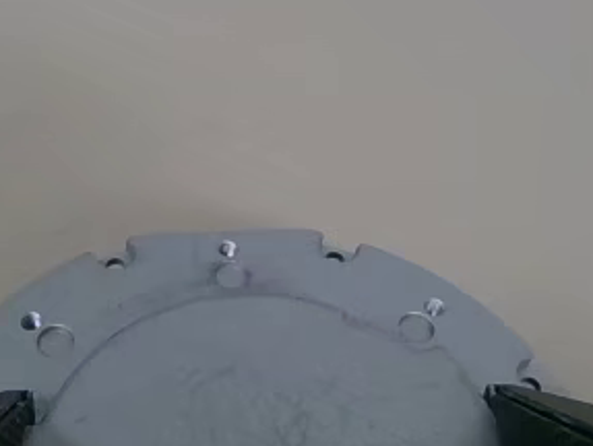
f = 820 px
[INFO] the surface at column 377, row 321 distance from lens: 10.9 cm
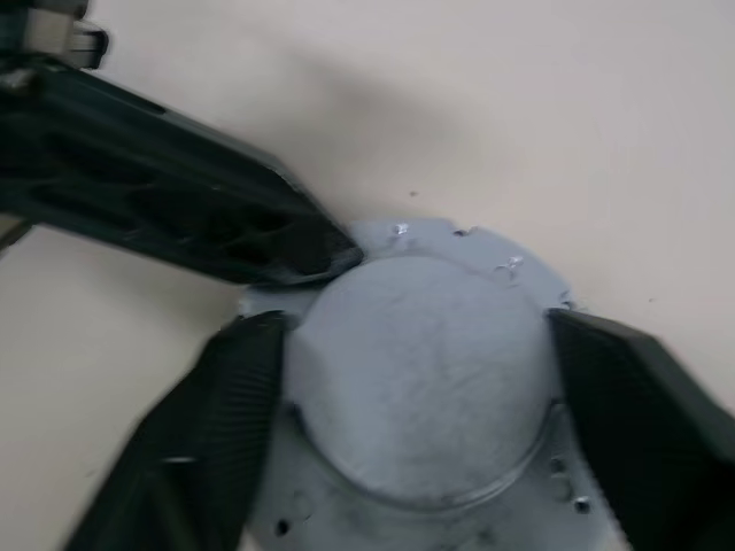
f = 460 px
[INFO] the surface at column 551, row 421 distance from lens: 8.6 cm
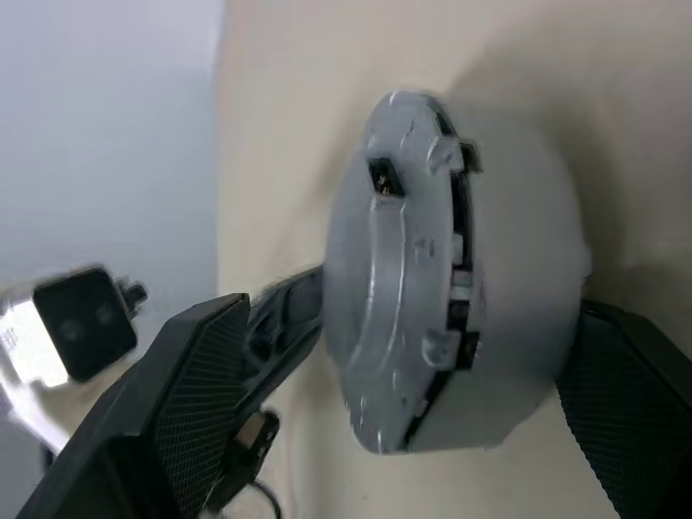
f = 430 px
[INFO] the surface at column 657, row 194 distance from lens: 7.9 cm
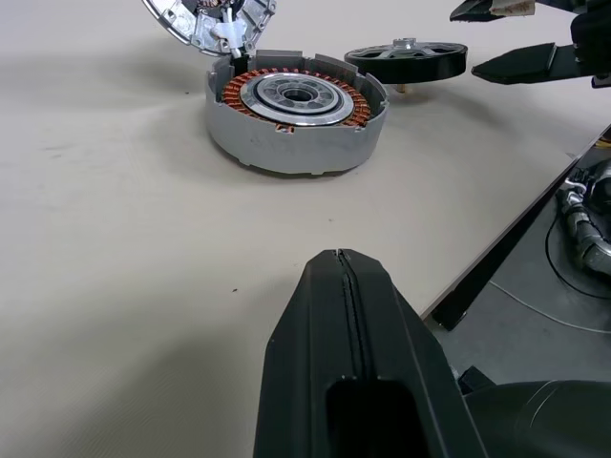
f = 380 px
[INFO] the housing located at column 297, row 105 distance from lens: 18.4 cm
